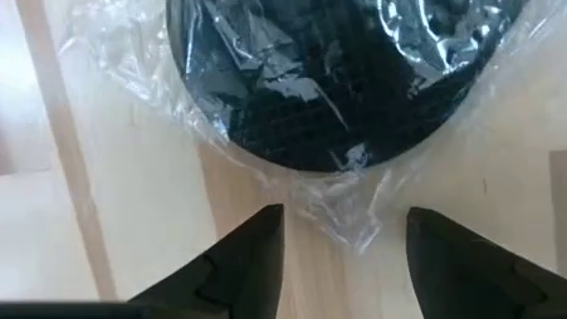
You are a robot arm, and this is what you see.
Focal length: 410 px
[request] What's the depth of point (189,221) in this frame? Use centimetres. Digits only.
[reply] 11.7
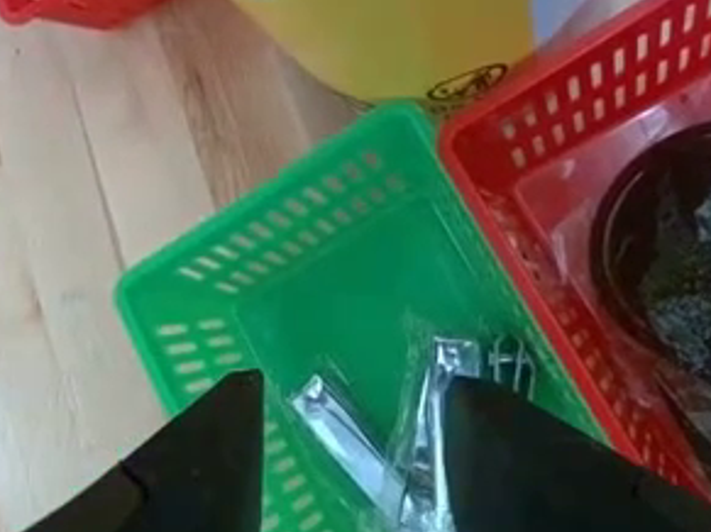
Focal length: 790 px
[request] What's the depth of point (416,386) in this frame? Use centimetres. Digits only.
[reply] 26.2
